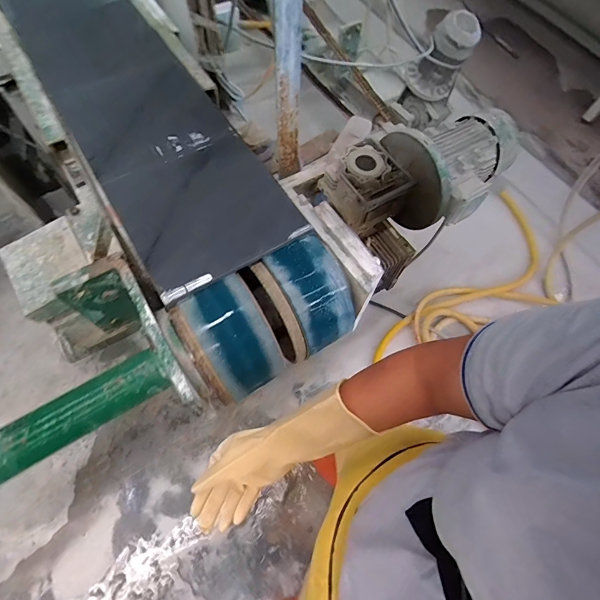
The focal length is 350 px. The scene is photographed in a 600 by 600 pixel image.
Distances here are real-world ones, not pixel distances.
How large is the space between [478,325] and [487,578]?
4.456 feet

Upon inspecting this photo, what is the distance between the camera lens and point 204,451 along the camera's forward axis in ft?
3.905

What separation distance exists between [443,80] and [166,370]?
147.7 centimetres

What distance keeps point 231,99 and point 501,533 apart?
1117 mm

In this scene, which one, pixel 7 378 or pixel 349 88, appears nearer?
pixel 7 378

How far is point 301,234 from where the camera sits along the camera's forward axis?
0.671 m

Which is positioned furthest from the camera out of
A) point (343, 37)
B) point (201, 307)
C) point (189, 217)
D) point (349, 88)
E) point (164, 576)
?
point (349, 88)

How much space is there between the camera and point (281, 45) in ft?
1.905

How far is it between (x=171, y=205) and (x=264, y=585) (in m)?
1.106

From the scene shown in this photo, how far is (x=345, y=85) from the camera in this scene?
1.839 metres

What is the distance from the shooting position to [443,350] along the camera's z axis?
1.182 feet

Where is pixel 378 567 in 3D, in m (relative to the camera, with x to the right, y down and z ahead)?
(0.063, 0.216, 0.284)

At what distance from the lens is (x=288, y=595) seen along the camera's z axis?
1037mm

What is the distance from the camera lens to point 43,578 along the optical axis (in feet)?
3.360

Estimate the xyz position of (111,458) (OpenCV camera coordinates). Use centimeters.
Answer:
(-62.4, 52.5, 116.8)

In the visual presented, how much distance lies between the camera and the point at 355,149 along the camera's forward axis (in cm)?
68.0

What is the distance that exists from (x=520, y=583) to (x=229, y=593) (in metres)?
1.165

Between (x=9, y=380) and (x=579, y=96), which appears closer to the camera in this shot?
(x=9, y=380)

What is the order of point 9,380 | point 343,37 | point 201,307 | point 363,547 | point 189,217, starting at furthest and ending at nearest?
point 343,37 > point 9,380 > point 189,217 > point 201,307 > point 363,547

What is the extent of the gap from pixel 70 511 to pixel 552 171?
8.259ft

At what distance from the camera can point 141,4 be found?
0.969 metres

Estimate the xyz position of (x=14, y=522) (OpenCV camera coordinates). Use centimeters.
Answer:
(-87.2, 67.9, 107.4)

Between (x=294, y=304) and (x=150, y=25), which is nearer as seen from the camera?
(x=294, y=304)
